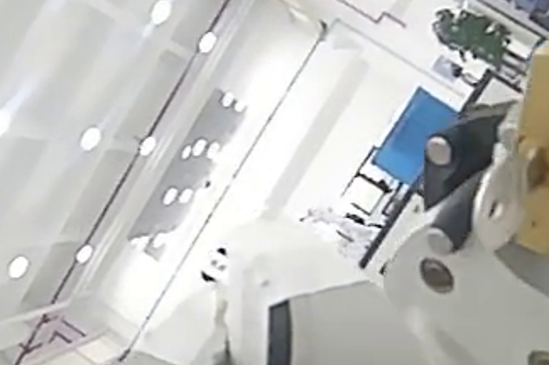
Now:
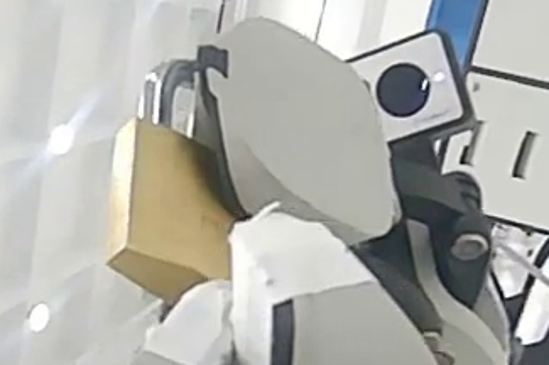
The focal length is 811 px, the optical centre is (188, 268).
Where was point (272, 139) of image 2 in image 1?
moved
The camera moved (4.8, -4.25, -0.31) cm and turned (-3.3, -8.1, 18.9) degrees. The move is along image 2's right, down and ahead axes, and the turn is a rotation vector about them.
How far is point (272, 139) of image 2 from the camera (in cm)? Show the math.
Match in image 1: it moved, so can't triangulate
Depth by eye: about 22.2 cm
